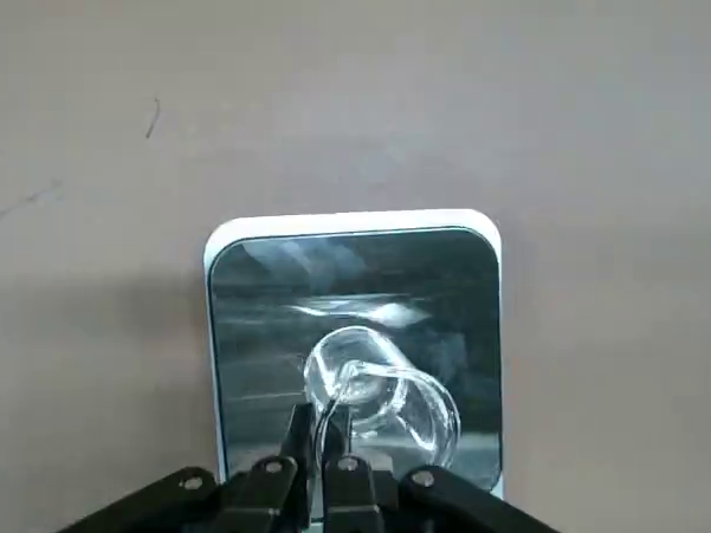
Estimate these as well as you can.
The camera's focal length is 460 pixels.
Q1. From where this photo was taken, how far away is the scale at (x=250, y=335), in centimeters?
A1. roughly 22 centimeters

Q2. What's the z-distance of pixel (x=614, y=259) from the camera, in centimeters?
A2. roughly 26 centimeters

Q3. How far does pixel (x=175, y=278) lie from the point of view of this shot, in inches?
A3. roughly 9 inches

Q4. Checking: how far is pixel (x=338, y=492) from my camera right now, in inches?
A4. roughly 4 inches

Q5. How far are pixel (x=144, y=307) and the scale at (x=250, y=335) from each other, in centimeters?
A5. roughly 6 centimeters

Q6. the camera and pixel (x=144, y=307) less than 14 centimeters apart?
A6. no

